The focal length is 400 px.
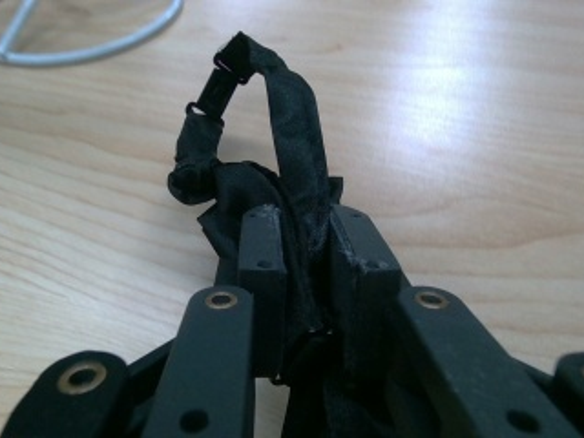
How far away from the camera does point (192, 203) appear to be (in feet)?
0.473

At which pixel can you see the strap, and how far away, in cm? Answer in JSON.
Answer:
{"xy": [287, 117], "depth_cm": 11.2}

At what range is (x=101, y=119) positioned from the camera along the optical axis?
0.611 feet

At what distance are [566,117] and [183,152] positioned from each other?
176mm

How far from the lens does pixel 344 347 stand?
8.2 centimetres

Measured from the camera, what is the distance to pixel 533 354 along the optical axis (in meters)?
0.124

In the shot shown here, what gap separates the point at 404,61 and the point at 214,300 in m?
0.192

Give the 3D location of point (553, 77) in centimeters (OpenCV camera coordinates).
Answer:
(13.4, -7.3, 21.0)

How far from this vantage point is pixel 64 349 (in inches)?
4.74

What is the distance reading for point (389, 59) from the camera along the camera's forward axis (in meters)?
0.219

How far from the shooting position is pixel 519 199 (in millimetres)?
160

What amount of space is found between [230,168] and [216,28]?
0.155 meters

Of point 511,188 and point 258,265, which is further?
point 511,188

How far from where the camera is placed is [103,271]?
0.451ft

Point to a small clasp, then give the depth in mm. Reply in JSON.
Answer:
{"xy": [227, 77], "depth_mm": 147}

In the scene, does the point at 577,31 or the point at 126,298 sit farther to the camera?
the point at 577,31

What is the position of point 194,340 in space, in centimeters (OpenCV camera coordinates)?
(-1.5, 1.9, 6.0)

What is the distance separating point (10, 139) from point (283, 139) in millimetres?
147

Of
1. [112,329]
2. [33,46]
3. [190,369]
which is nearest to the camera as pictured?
[190,369]
